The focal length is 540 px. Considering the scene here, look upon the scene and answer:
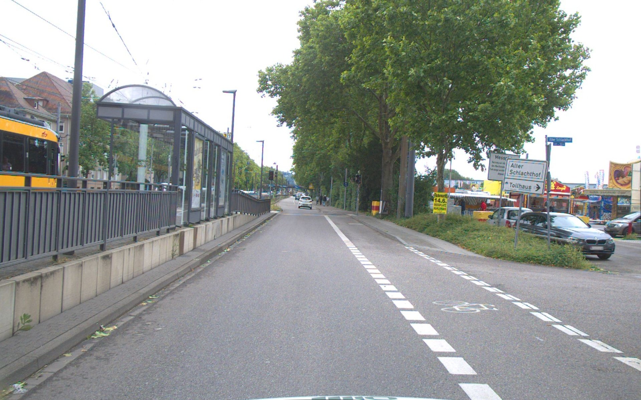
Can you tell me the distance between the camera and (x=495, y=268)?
12581mm

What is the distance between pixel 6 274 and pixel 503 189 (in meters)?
14.2

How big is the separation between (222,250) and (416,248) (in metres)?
6.05

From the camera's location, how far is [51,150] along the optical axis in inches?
894

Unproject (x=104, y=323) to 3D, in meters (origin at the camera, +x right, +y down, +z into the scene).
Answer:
(-2.44, 1.33, 5.96)

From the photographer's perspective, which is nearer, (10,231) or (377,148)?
(10,231)

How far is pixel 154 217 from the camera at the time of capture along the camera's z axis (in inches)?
392

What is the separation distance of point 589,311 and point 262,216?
26.2 m

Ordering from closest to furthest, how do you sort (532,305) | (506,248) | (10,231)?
(10,231)
(532,305)
(506,248)

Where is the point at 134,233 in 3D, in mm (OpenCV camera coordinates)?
(-3126, 576, 8799)

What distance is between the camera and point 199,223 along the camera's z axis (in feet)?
47.5

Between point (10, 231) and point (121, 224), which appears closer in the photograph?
point (10, 231)

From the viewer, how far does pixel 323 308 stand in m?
7.25

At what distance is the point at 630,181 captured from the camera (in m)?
38.5

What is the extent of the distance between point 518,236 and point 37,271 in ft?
51.7

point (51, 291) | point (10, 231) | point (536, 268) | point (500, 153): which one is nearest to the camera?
point (10, 231)

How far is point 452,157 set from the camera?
91.2 feet

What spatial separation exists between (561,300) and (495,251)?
317 inches

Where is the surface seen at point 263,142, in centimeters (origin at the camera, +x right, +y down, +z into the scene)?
(-410, -339, 3546)

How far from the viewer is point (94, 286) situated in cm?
673

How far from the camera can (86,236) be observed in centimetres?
689

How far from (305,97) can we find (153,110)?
2561 centimetres

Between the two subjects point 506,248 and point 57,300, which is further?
point 506,248
